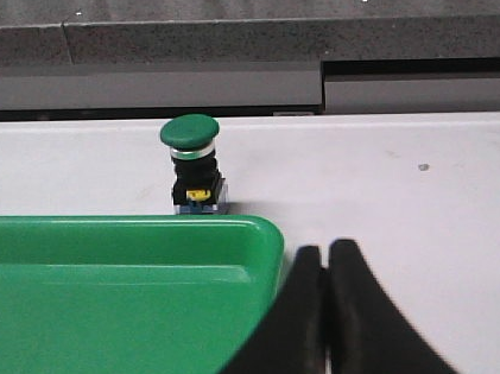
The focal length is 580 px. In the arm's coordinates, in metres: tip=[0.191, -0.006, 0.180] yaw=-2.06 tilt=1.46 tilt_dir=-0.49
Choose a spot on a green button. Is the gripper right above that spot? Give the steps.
Green button: at (189, 132)
Spot straight below the gripper: below the image
Gap right in the image ≈ -0.094 m
Gap up in the image ≈ 0.245 m
Image right, in the arm's axes = (cos(yaw), sin(yaw)) = (cos(-2.06), sin(-2.06)) = (-0.470, -0.883)
Image up, in the arm's axes = (-sin(yaw), cos(yaw)) = (0.883, -0.470)
Move = gap right · image right + gap up · image up = -0.094 · (-0.470, -0.883) + 0.245 · (0.883, -0.470) = (0.261, -0.032) m
Target = tip + move = (0.191, -0.006) + (0.261, -0.032) = (0.452, -0.038) m
Length of the move = √(0.261² + (-0.032)²) = 0.263 m
Lined up (within 0.02 m)? 0.263 ≥ 0.02, so no
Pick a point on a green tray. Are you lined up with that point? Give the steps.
Green tray: at (86, 319)
Spot straight below the gripper: below the image
Gap right in the image ≈ -0.147 m
Gap up in the image ≈ 0.164 m
Image right, in the arm's axes = (cos(yaw), sin(yaw)) = (cos(-2.06), sin(-2.06)) = (-0.470, -0.883)
Image up, in the arm's axes = (-sin(yaw), cos(yaw)) = (0.883, -0.470)
Move = gap right · image right + gap up · image up = -0.147 · (-0.470, -0.883) + 0.164 · (0.883, -0.470) = (0.214, 0.053) m
Target = tip + move = (0.191, -0.006) + (0.214, 0.053) = (0.405, 0.047) m
Length of the move = √(0.214² + 0.053²) = 0.220 m
Lined up (within 0.02 m)? 0.220 ≥ 0.02, so no
